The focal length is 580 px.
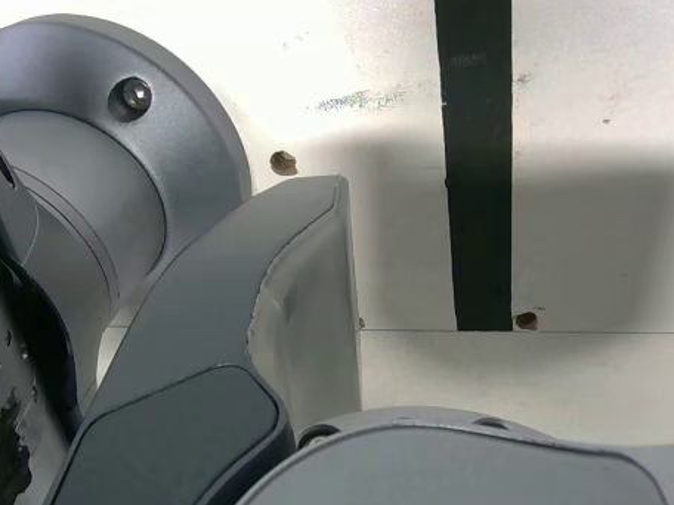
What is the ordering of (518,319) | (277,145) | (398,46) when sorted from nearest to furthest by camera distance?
(398,46)
(277,145)
(518,319)

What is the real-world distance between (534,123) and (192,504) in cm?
14.4

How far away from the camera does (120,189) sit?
16.5cm

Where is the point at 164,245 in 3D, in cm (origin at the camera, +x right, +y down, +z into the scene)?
(-5.7, -0.2, 19.1)

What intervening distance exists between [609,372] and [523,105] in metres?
0.11

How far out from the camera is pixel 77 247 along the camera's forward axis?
0.15 meters

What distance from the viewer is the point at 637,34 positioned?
0.15m

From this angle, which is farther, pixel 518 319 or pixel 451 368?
pixel 451 368

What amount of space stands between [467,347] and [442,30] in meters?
0.12

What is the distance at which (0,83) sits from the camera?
6.62 inches

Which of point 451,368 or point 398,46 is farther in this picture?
point 451,368

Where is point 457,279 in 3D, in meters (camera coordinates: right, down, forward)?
(0.043, 0.010, 0.204)

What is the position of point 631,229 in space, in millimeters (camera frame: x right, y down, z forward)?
(93, -7, 181)

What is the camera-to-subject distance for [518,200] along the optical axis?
0.598 ft

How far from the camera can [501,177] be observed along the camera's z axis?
0.18 meters

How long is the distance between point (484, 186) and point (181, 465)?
14.0cm

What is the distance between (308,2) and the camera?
158 mm

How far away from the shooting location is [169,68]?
0.17 m

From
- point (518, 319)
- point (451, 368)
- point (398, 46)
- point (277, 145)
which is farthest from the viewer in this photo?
point (451, 368)

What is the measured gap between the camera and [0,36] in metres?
0.17

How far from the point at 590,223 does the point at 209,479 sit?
0.512 ft

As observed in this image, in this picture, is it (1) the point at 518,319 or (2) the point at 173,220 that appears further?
(1) the point at 518,319
